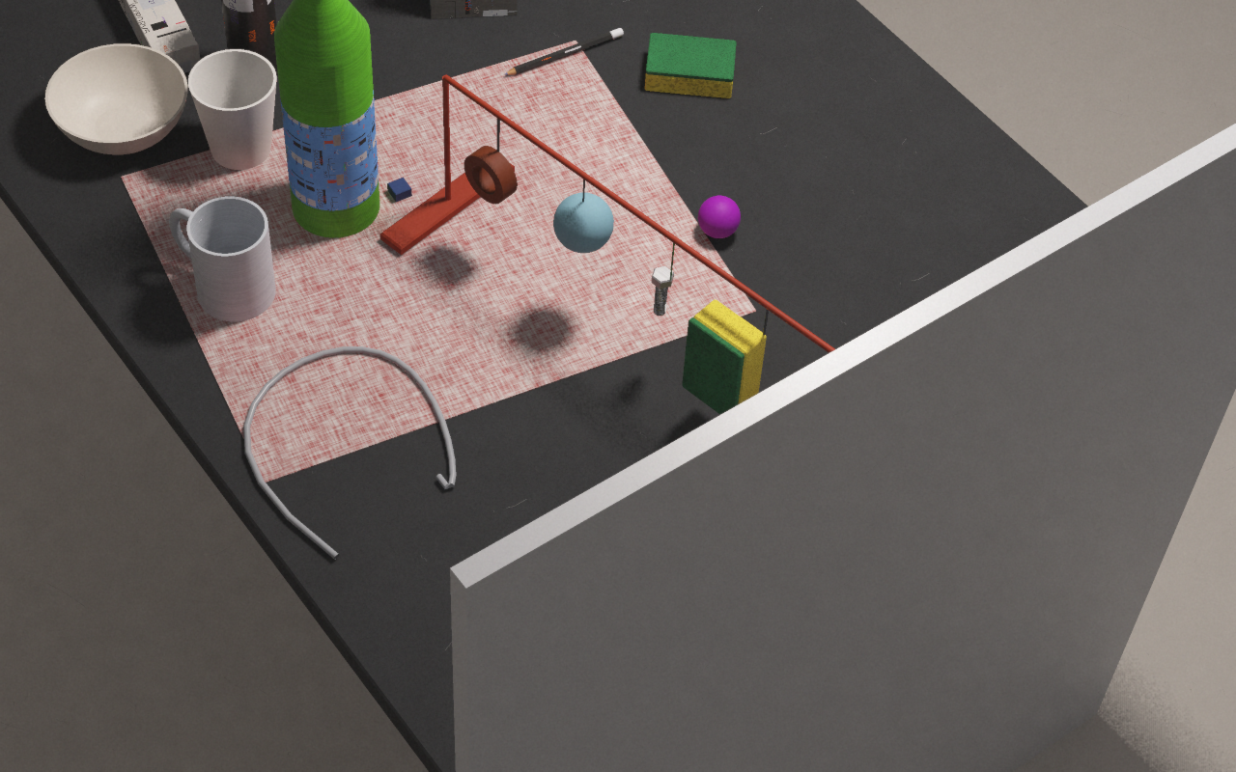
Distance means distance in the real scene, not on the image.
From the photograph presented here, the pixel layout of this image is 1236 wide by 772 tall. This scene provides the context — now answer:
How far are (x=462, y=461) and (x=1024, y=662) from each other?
0.73 meters

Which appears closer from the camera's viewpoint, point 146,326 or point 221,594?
point 146,326

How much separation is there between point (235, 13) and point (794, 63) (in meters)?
0.59

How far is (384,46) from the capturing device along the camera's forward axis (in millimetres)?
2380

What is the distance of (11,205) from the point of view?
2.23 m

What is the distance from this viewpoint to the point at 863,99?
236.3cm

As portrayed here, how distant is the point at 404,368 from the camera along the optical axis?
210.4cm

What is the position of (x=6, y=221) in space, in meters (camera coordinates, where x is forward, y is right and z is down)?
(3.169, -0.871, -0.235)

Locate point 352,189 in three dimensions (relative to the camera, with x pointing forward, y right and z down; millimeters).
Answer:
(2161, -258, -191)

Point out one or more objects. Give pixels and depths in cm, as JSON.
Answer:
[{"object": "pencil", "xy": [566, 51], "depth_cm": 237.5}, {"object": "sponge", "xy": [722, 358], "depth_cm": 197.8}]

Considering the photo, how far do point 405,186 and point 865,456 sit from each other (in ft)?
2.17

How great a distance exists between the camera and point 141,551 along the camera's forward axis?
111.62 inches

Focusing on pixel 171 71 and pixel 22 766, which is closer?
pixel 171 71

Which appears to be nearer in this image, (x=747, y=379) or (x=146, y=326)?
(x=747, y=379)

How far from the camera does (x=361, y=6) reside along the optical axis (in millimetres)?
2418

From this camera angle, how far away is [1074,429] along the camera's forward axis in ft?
6.68

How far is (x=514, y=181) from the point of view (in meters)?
2.11

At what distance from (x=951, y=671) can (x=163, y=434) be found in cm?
117.5
